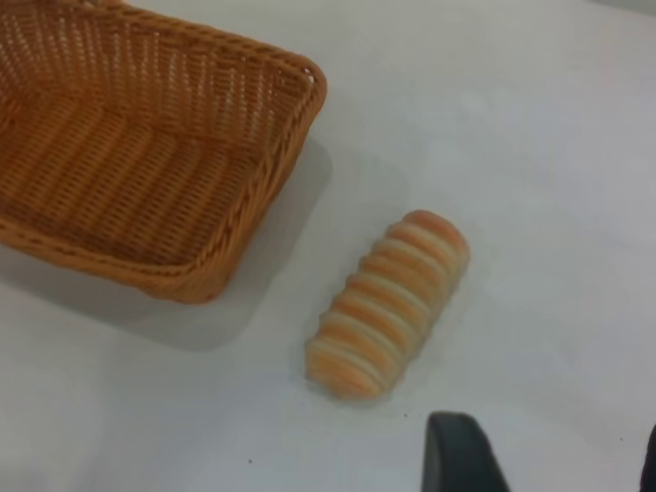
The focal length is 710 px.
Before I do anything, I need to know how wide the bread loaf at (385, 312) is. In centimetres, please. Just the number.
6.3
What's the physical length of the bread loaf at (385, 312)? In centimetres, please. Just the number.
14.1
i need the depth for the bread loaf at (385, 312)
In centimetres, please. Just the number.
44.8
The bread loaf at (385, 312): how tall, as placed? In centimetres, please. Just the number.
4.4
